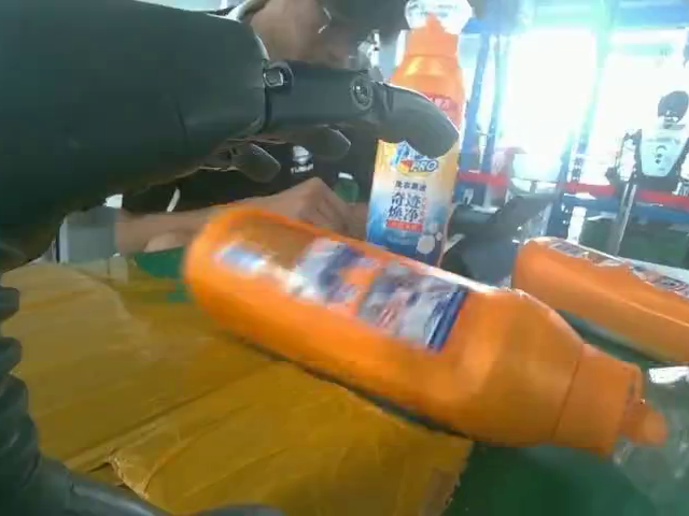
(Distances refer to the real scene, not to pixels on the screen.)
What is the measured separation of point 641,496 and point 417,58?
0.39m

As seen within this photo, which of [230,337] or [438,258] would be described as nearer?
[230,337]

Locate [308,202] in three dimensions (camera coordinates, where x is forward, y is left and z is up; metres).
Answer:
(0.609, 0.048, 0.073)

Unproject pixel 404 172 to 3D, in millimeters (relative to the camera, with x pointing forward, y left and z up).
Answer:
(456, -59, 84)

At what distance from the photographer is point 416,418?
25.4cm

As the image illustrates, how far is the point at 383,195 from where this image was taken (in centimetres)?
46.7

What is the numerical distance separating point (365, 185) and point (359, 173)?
0.03m

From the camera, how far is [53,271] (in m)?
0.42

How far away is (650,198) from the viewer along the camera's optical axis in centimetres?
167.9

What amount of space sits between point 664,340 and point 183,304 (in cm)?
38.6

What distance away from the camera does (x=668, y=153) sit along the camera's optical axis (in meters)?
2.58

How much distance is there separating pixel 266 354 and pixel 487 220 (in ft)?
1.27

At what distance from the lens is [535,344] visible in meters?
0.20

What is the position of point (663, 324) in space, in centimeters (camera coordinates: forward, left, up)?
(35.5, -24.9, -5.2)

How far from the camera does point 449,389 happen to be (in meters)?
0.21

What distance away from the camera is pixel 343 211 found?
2.152ft

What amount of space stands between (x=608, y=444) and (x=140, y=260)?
0.46m

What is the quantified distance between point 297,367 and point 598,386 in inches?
6.73

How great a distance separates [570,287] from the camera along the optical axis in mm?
418
